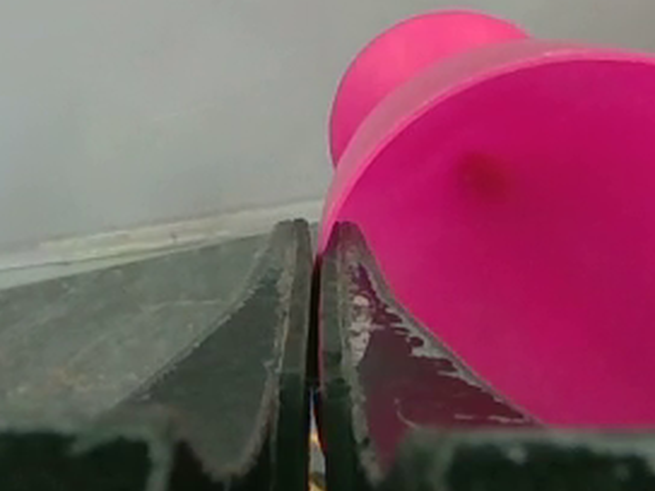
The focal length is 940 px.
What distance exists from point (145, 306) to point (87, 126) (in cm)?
15.1

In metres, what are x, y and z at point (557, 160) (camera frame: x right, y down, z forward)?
(0.047, -0.018, 0.193)

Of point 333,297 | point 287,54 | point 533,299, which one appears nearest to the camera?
point 333,297

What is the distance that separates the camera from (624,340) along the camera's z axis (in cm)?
18.3

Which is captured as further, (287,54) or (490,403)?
(287,54)

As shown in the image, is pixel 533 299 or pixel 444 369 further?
pixel 533 299

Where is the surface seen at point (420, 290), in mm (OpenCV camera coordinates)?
(20, 9, 208)

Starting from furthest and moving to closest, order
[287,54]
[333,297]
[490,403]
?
[287,54]
[333,297]
[490,403]

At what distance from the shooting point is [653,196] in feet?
0.566

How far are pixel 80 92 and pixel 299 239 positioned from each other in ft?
1.591

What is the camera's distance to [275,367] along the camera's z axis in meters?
0.091

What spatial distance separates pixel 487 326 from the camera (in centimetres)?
20.4

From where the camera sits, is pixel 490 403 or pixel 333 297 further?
pixel 333 297

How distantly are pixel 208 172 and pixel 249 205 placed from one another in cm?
5.3

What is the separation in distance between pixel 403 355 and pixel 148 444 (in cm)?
6.0

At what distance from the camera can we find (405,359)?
93mm

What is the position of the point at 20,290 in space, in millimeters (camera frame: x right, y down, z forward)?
(-233, 33, 725)

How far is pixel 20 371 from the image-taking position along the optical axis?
691 millimetres

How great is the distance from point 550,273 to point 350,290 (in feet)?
0.325

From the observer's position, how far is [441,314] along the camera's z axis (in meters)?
0.206

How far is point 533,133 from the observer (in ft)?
0.636

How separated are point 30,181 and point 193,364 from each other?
604mm

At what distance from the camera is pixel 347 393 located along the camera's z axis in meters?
0.085
